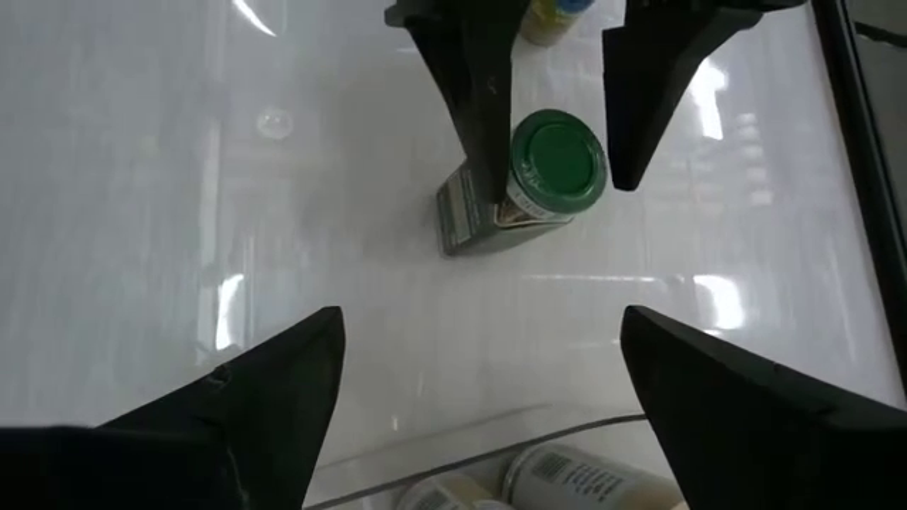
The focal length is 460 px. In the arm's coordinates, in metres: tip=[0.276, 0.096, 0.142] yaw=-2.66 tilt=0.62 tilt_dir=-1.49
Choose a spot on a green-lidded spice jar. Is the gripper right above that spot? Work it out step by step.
Green-lidded spice jar: pixel (559, 163)
Going straight down, the gripper lands at: (394, 344)
Offset right in the picture ~ 0.046 m
Offset up in the picture ~ 0.069 m
Picture right, in the arm's axes = (cos(yaw), sin(yaw)) = (cos(-2.66), sin(-2.66)) = (-0.886, -0.463)
Picture up, in the arm's axes = (-sin(yaw), cos(yaw)) = (0.463, -0.886)
Move = offset right * picture right + offset up * picture up = 0.046 * (-0.886, -0.463) + 0.069 * (0.463, -0.886) = (-0.009, -0.082) m
New position = tip + move = (0.276, 0.096) + (-0.009, -0.082) = (0.267, 0.014) m
Distance to move = sqrt((-0.009)**2 + (-0.082)**2) = 0.082 m
Lined up (within 0.02 m)? 0.082 >= 0.02, so no
